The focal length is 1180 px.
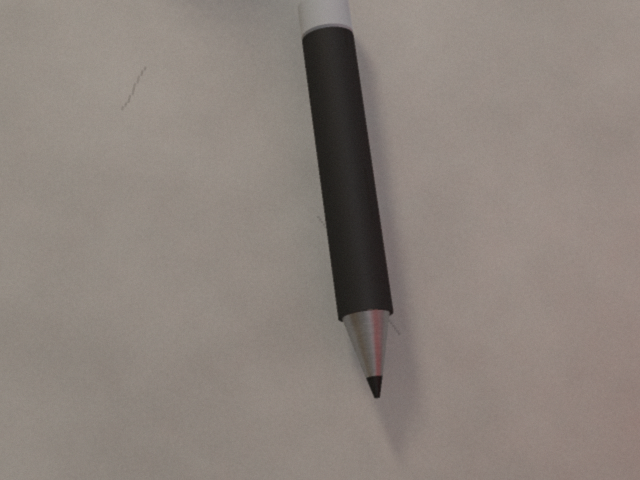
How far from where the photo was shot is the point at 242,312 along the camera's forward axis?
0.326m

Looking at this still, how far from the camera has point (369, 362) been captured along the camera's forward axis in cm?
31.4

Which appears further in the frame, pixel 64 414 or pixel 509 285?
pixel 509 285

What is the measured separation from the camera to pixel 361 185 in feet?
1.063

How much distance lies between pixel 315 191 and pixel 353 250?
2.8cm

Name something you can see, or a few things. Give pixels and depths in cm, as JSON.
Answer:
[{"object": "marker", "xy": [347, 181], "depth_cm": 32.4}]

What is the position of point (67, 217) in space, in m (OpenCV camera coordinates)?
(-0.071, -0.006, 0.330)

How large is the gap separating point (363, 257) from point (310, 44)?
65 mm

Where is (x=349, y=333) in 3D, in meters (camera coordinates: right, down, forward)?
(0.008, 0.025, 0.318)

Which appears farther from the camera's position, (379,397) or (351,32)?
(351,32)

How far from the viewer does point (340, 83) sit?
1.089ft

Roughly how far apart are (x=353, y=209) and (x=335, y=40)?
0.051 meters

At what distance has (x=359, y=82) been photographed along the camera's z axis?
33.7cm

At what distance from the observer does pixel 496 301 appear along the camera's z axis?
0.333 m

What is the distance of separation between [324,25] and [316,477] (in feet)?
0.415

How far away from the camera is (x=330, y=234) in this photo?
324 mm

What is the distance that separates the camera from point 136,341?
321 mm
